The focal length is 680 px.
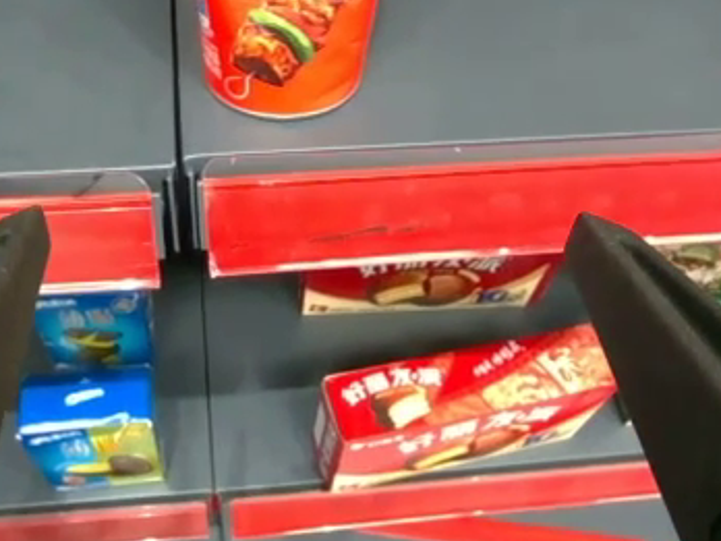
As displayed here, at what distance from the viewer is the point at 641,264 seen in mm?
113

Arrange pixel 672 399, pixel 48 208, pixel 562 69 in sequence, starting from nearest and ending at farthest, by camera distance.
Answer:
pixel 672 399
pixel 48 208
pixel 562 69

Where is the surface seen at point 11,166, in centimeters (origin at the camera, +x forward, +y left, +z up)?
(24.1, 13.2, 3.9)

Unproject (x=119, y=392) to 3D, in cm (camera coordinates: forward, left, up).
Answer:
(48.0, 17.7, -8.9)

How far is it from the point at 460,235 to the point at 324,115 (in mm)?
74

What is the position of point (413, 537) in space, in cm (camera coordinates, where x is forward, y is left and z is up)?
(91.5, -6.5, -34.8)

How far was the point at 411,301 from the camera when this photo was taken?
27.42 inches

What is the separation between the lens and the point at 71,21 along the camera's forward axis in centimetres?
29.2

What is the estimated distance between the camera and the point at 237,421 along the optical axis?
0.615 meters

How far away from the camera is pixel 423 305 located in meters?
0.703

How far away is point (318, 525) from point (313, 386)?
122 mm

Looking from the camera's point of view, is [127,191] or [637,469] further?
[637,469]

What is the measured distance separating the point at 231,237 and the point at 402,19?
0.136m

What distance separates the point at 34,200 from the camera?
0.789ft

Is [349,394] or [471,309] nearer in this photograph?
[349,394]

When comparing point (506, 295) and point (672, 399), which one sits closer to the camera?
point (672, 399)

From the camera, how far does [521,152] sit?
0.281m

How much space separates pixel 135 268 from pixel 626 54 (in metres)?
0.234

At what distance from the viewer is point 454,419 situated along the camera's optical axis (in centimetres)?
53.6

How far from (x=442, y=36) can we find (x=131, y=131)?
147 mm

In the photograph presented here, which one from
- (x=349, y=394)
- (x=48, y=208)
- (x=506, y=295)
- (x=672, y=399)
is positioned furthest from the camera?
(x=506, y=295)

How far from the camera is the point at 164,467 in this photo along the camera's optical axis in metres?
0.562
